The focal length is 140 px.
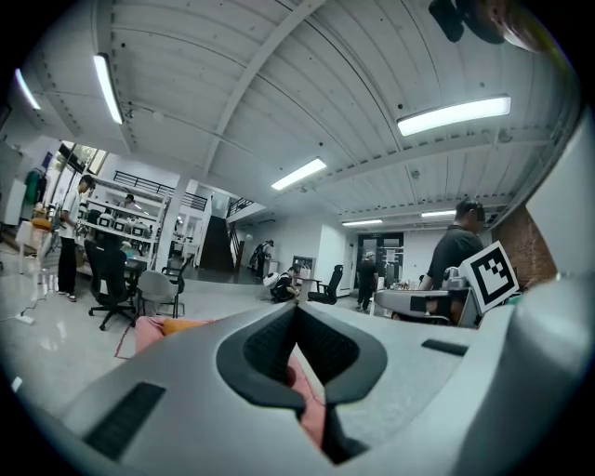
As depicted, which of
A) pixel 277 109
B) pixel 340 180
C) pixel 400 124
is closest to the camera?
pixel 400 124

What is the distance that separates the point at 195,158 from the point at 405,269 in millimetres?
6872

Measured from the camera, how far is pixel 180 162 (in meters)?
2.431

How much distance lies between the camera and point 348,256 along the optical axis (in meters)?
4.969

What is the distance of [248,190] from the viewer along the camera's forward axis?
3.600m

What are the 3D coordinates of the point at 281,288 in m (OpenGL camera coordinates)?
(-0.363, -1.259, -3.228)

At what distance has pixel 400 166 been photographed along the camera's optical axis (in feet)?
6.281

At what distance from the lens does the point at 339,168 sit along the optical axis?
92.61 inches

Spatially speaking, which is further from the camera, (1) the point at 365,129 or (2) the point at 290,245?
(2) the point at 290,245

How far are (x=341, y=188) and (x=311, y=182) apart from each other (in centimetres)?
68.8

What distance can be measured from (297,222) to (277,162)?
8.521ft

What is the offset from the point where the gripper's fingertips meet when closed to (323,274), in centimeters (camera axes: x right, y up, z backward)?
(78.4, -109.2, -392.9)

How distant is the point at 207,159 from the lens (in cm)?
215.3

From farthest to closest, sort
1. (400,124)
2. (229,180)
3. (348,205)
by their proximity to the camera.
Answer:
(348,205), (229,180), (400,124)

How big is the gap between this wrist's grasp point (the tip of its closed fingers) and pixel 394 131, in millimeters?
2248

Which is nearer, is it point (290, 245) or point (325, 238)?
point (325, 238)

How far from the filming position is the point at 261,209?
14.850 feet

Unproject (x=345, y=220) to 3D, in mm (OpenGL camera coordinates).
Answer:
(1529, 485, -4224)

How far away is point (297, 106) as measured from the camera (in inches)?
51.29

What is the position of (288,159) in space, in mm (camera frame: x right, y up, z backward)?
(-138, 1378, -2323)

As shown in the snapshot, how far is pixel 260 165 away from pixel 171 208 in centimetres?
213.7

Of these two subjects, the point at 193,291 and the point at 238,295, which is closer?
the point at 193,291

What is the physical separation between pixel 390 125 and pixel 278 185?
195.3 cm

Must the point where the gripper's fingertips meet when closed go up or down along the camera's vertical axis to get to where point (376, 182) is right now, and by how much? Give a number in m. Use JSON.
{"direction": "up", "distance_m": 1.140}

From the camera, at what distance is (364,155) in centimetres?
190.5

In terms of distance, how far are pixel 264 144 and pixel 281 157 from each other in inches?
15.37

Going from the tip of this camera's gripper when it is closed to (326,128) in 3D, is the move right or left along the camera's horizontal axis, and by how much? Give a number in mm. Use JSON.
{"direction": "right", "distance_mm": 396}
